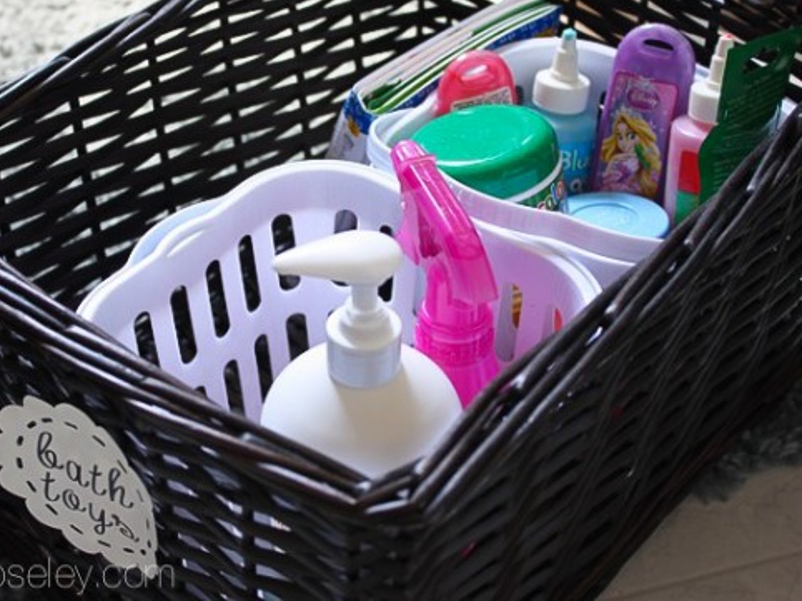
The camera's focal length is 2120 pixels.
Tell me how wide the white soap dispenser is. Answer in mm. Leave out the unit. -> 71
Which lies at a shorter distance from the camera: the white plastic slotted caddy at (273, 305) or the white soap dispenser? -> white soap dispenser
